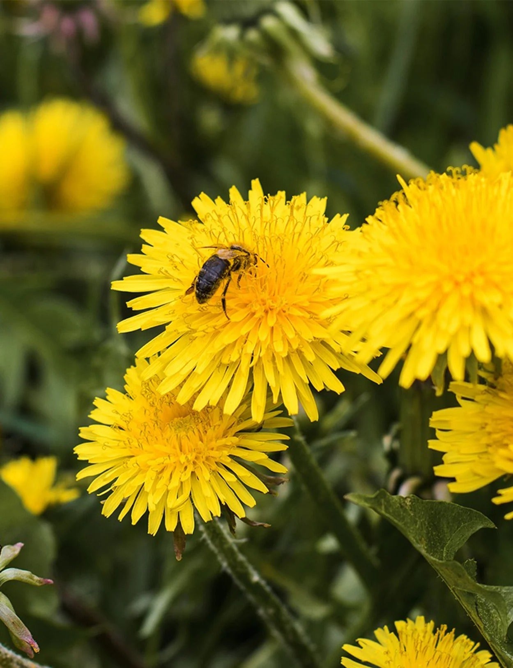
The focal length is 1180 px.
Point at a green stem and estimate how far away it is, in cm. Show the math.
Location: (332, 511)
Opposite edges: (295, 419), (375, 590)
Span in pixels = √((375 − 295)² + (590 − 419)²) = 189 px
True span ≈ 3.5 cm
Distance from the camera = focal length × true span ÷ span in pixels = 1180 × 3.5 ÷ 189 = 21.9 cm
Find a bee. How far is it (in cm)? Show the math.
Location: (221, 272)
Opposite edges: (195, 296), (246, 250)
Span in pixels = √((246 − 195)² + (296 − 250)²) = 69 px
True span ≈ 1.1 cm
Distance from the camera = focal length × true span ÷ span in pixels = 1180 × 1.1 ÷ 69 = 18.8 cm
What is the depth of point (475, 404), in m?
0.189
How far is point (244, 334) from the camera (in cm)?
18.7
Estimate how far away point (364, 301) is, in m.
0.176
